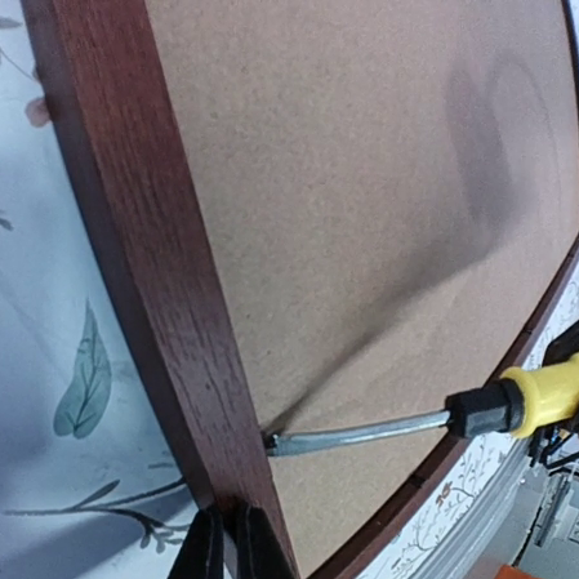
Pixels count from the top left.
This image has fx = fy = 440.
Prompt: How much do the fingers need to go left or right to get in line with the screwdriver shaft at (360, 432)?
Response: right by 32 mm

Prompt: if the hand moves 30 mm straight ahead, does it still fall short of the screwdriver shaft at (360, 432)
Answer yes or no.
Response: no

